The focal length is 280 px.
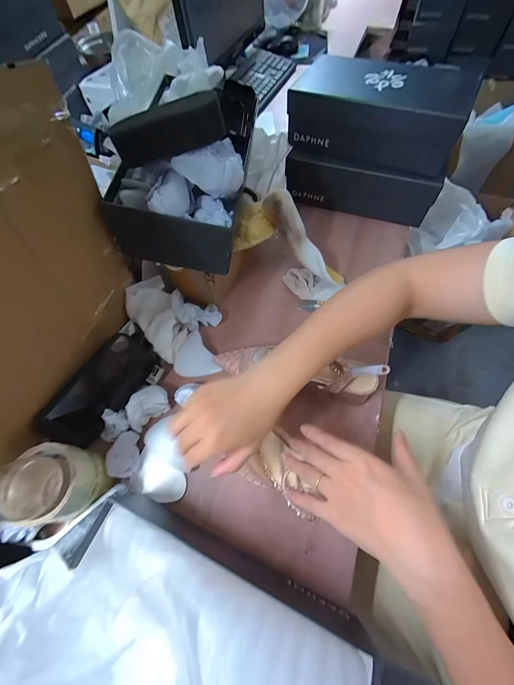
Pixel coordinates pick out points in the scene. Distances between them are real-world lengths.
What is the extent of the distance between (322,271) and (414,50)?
1.48m

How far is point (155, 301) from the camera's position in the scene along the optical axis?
0.45m

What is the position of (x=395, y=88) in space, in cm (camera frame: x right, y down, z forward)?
(23.6, -43.3, 47.0)

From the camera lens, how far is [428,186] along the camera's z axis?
0.50m

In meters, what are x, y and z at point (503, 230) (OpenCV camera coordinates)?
(0.889, -0.406, 0.993)

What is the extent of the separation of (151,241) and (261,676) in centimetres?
43.5

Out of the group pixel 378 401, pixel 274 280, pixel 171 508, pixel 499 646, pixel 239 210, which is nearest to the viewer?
pixel 499 646

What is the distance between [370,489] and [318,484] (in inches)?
2.03

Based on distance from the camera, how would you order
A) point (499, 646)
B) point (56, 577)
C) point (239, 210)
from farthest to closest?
point (239, 210), point (56, 577), point (499, 646)

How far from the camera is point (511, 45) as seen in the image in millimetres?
1147

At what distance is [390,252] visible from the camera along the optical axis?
587mm

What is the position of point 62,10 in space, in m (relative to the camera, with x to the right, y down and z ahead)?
(-0.973, -1.665, 1.382)

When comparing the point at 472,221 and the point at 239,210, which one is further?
the point at 472,221

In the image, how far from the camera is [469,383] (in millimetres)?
1085

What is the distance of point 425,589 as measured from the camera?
194 millimetres

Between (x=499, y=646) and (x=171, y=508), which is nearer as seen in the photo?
(x=499, y=646)

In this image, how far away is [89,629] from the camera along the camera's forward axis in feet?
0.72

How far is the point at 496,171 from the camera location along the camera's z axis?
1200mm

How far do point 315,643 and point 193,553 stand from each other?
4.88 inches

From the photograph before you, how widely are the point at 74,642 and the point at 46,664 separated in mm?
18

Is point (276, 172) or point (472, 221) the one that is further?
point (472, 221)

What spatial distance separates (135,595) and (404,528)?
0.684ft

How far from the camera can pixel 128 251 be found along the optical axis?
0.39 m
